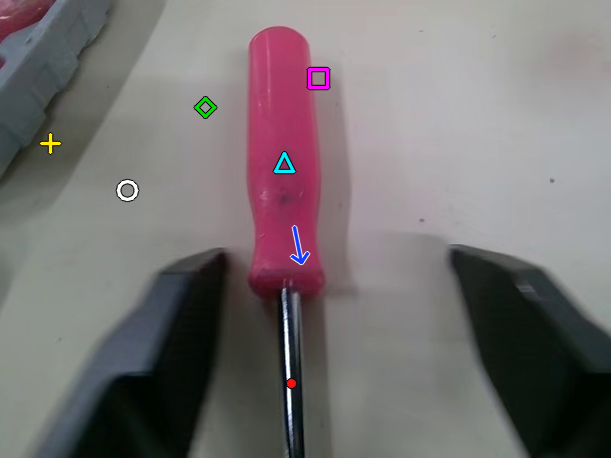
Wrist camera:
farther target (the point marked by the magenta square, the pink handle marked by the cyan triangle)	The point marked by the magenta square.
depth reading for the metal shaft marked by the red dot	7.9cm.
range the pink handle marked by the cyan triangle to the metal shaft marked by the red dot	5.3cm.
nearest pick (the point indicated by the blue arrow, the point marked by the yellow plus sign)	The point indicated by the blue arrow.
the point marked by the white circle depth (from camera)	10.7cm.
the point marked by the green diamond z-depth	12.0cm.
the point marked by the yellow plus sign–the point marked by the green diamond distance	4.7cm.
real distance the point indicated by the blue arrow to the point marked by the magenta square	7.0cm.
